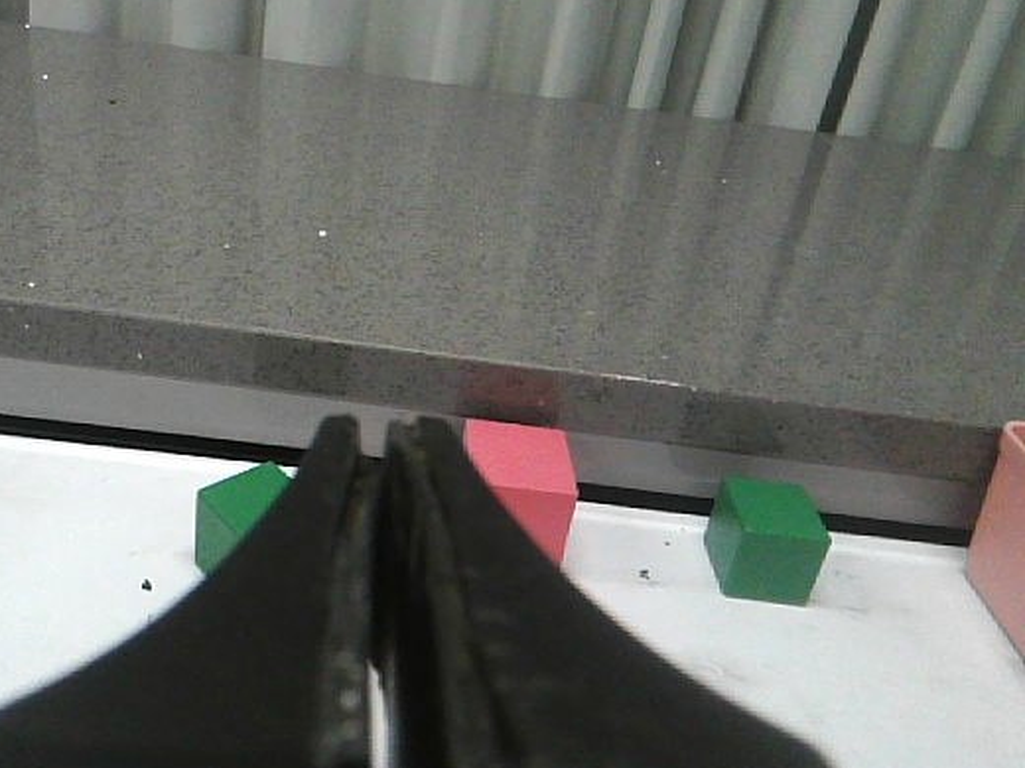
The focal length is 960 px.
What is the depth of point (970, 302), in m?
0.739
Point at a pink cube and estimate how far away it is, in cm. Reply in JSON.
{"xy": [523, 461], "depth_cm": 54.5}
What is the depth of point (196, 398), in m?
0.598
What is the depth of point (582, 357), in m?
0.589
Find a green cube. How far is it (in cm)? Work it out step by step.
Location: (769, 540)
Opposite edges: (706, 532), (827, 548)
Apparent span = √((827 - 706)² + (548 - 532)²) = 122 px
Physical span ≈ 6.7 cm
Depth = focal length × physical span / apparent span = 960 × 6.7 / 122 = 52.7 cm
